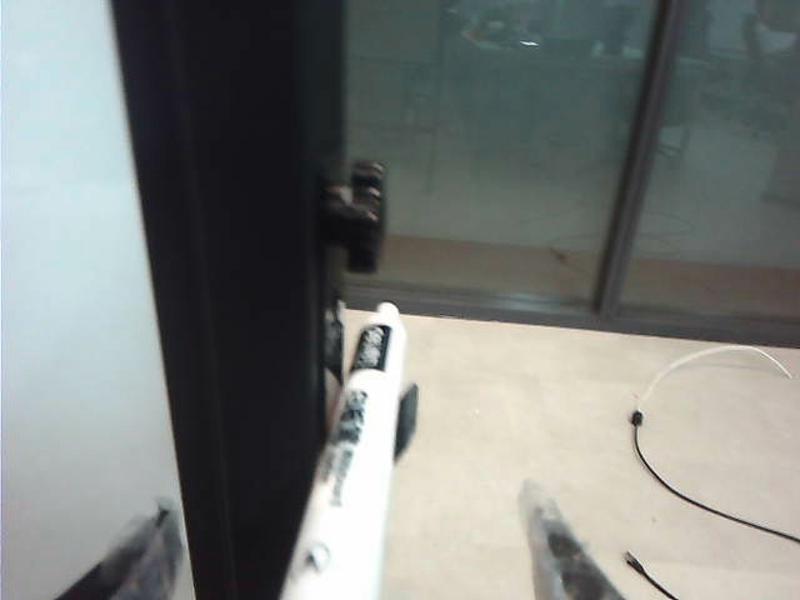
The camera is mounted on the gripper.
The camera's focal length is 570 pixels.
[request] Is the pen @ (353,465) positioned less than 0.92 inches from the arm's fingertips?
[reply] yep
